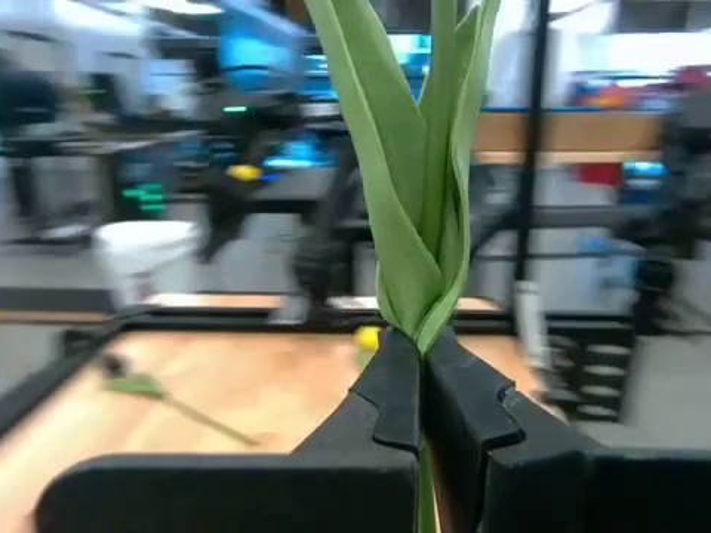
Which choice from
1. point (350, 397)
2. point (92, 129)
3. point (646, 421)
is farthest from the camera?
point (92, 129)

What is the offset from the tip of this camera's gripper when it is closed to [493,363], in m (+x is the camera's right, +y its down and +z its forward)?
(0.218, 0.141, 0.682)

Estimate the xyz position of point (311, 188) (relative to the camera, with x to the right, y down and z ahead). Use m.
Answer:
(-0.144, -0.256, 1.596)

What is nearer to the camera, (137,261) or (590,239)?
(137,261)

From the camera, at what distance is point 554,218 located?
2.62 metres

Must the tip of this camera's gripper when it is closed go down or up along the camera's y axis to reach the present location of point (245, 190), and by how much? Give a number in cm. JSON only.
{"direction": "up", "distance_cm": 11.7}

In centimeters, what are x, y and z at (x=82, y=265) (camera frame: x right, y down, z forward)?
(-236.5, -0.6, 418.8)

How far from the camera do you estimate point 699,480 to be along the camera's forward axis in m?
0.03

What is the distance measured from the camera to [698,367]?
2.46m

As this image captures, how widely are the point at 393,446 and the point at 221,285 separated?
361.0 cm

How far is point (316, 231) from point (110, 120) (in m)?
4.72

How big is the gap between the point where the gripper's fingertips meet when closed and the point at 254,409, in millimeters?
615

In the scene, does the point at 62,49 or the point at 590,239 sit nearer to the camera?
the point at 590,239

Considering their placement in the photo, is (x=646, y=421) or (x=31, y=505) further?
(x=646, y=421)

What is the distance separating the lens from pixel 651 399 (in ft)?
7.22

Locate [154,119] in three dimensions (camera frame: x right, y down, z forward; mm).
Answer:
(-2150, -1579, 5190)

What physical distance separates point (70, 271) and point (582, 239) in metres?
4.02

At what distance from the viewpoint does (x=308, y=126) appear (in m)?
0.77

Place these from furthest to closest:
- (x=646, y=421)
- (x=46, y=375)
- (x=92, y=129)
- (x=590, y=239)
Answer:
(x=92, y=129) → (x=590, y=239) → (x=646, y=421) → (x=46, y=375)

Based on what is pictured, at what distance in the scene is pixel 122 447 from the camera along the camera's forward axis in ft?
1.96

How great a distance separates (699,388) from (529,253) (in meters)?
2.10

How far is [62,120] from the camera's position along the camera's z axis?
14.528 ft

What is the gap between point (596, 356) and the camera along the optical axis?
2.884ft

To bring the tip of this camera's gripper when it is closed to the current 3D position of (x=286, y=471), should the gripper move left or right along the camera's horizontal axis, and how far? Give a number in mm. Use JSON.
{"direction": "left", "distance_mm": 18}

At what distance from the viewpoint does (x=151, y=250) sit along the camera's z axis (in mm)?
2595

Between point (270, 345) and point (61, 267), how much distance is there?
4.05 metres

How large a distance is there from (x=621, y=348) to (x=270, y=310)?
0.67 m
